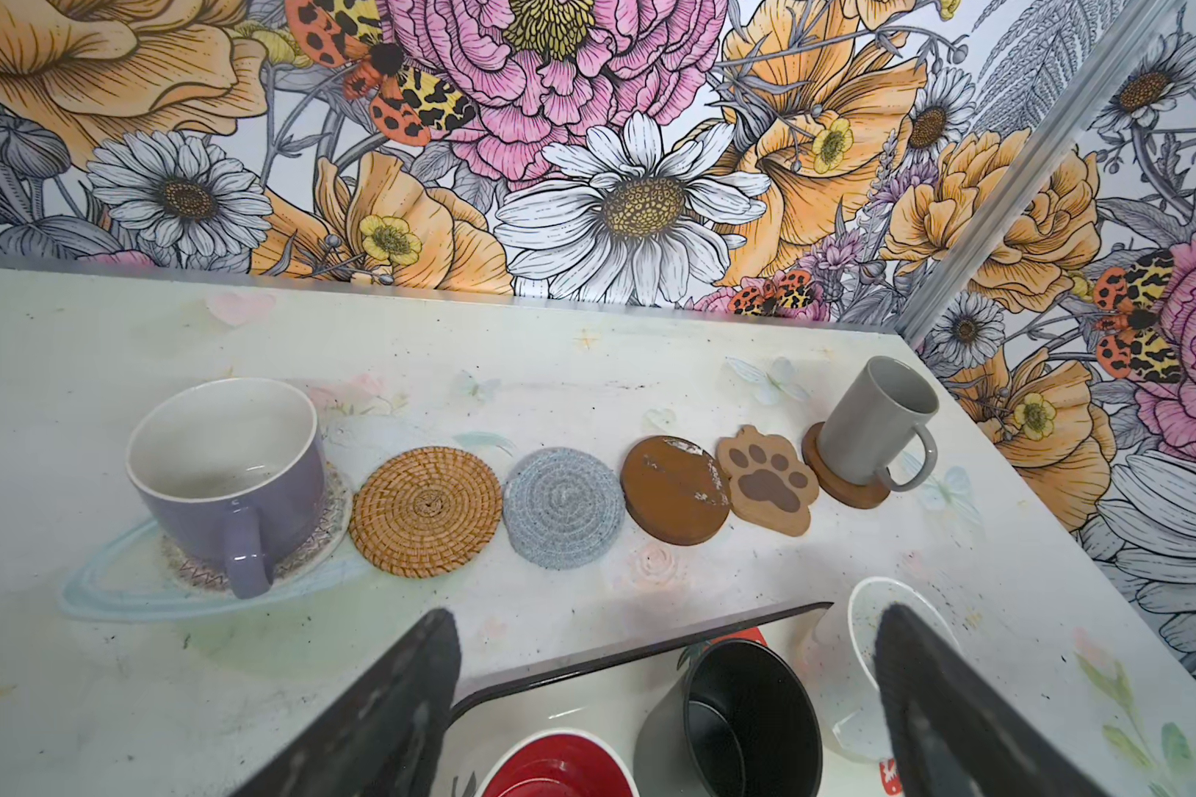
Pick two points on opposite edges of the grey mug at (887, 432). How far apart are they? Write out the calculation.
Physical size ≈ 13.2 cm
Edges: (853, 483), (924, 379)
Apparent size = √((924 − 853)² + (483 − 379)²) = 126 px
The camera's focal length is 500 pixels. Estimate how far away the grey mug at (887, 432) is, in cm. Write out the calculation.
Depth = focal length × physical size ÷ apparent size = 500 × 13.2 ÷ 126 = 52.4 cm
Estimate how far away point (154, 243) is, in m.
0.490
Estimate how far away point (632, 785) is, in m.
0.240
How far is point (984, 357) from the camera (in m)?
0.819
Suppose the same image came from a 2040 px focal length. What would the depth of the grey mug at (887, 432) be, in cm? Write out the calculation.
Depth = focal length × physical size ÷ apparent size = 2040 × 13.2 ÷ 126 = 213.7 cm
